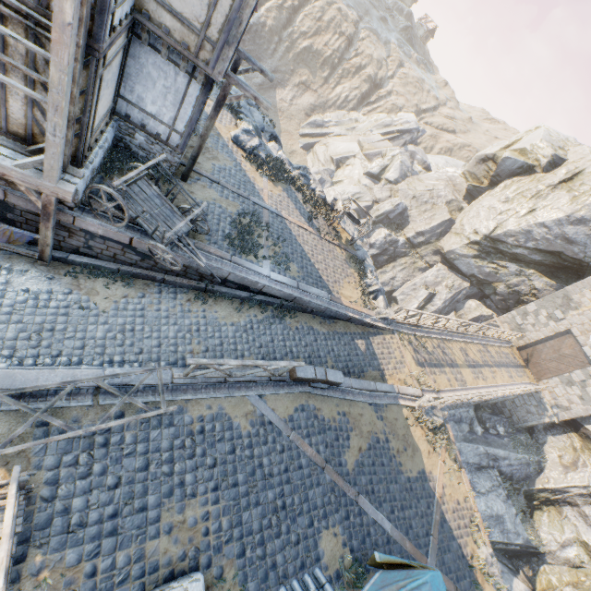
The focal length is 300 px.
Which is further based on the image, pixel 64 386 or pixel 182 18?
pixel 182 18

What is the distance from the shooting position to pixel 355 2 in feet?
189

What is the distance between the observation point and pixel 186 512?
20.2 feet

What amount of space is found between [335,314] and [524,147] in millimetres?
32072

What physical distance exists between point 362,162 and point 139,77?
115 feet

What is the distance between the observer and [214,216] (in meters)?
11.3

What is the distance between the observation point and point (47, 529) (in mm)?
4941

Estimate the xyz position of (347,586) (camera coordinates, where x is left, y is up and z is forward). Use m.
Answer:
(-1.30, -7.26, 7.37)

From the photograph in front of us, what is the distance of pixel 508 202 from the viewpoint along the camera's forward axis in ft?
94.0

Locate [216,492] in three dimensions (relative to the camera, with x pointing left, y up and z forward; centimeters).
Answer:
(179, -446, 669)

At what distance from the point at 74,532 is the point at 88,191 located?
752 centimetres

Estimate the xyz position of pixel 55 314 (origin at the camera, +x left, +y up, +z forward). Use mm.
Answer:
(6969, -551, 8594)

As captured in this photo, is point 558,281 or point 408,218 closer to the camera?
point 558,281

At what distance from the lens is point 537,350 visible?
973 inches

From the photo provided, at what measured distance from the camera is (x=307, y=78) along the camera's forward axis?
147 ft

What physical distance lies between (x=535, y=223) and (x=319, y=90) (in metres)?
36.5

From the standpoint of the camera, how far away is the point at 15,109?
650 centimetres

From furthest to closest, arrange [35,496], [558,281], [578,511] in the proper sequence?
[558,281] > [578,511] > [35,496]

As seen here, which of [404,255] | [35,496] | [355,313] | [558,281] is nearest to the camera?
[35,496]

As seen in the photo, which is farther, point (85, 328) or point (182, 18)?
point (85, 328)

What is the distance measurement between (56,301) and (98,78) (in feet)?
20.2

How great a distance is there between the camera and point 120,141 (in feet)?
32.4

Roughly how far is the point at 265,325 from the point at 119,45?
9042 millimetres
